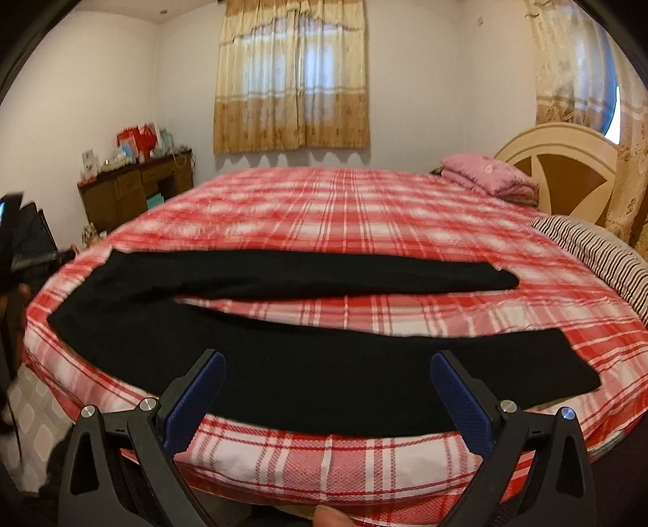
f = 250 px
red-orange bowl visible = N
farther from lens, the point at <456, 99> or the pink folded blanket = the point at <456, 99>
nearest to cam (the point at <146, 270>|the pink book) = not in the image
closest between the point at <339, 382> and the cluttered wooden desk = the point at <339, 382>
